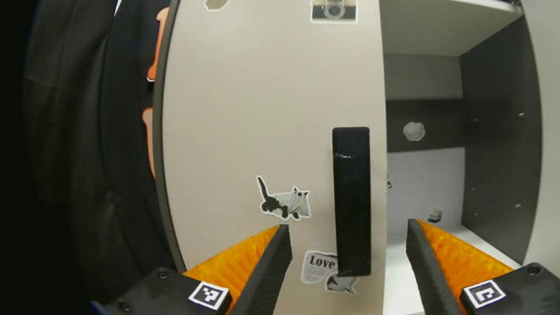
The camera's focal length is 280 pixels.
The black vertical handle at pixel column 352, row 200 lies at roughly 8.5 in from the camera.
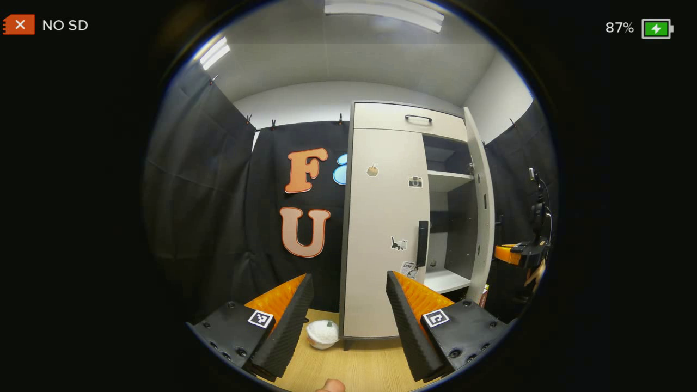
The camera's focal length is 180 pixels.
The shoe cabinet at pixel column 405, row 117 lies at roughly 21.6 in from the camera.
